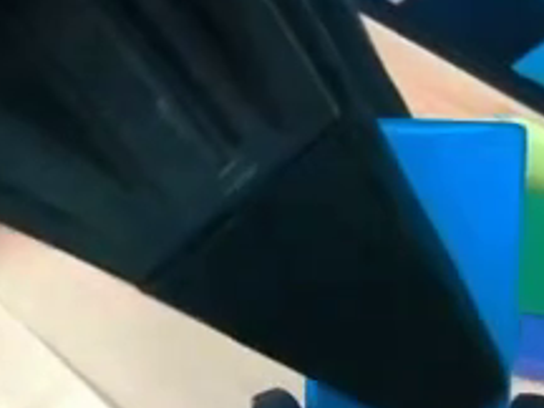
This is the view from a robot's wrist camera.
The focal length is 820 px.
camera range to the point at x=459, y=142 ... 8.4 cm
viewer distance to the point at x=6, y=18 ... 8.2 cm
camera depth of the point at x=424, y=205 ... 8.6 cm
range to the point at x=117, y=389 ... 32.6 cm
the point at x=154, y=235 camera range ... 8.0 cm
